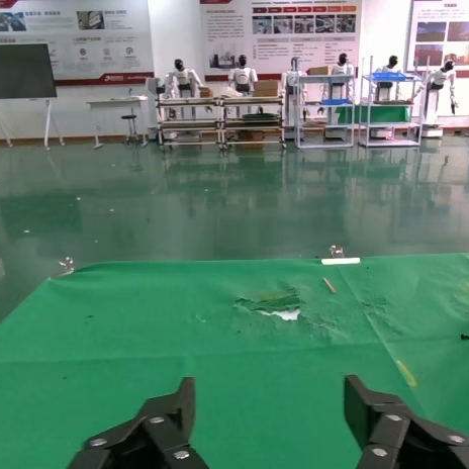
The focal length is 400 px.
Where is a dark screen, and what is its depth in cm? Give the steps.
Pixel: (7, 71)
Endpoints: (6, 45), (7, 98)
Span in the image = sqrt((7 - 6)^2 + (98 - 45)^2) = 53 px
Physical span: about 66.4 cm
Depth = focal length * physical span / span in the image = 400 * 66.4 / 53 = 501.1 cm
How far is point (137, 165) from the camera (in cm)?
454.5
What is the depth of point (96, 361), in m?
0.510
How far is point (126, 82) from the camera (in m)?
5.384
